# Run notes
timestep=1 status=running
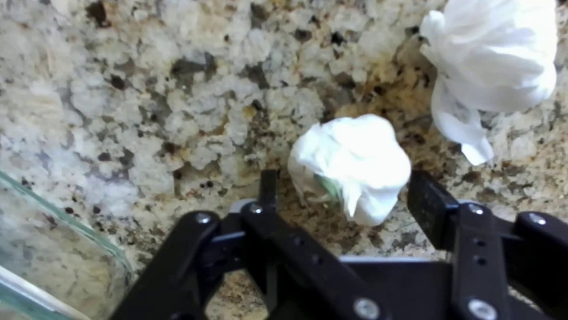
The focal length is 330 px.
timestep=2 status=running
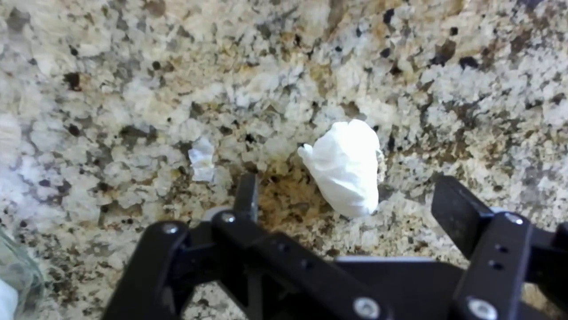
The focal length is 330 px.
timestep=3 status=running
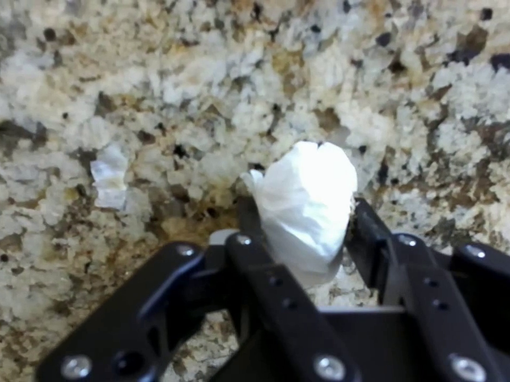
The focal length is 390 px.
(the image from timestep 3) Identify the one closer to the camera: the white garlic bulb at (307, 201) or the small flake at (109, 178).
the white garlic bulb
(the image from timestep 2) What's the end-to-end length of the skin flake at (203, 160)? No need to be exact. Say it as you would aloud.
three centimetres
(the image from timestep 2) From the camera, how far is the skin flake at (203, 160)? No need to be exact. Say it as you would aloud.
twenty centimetres
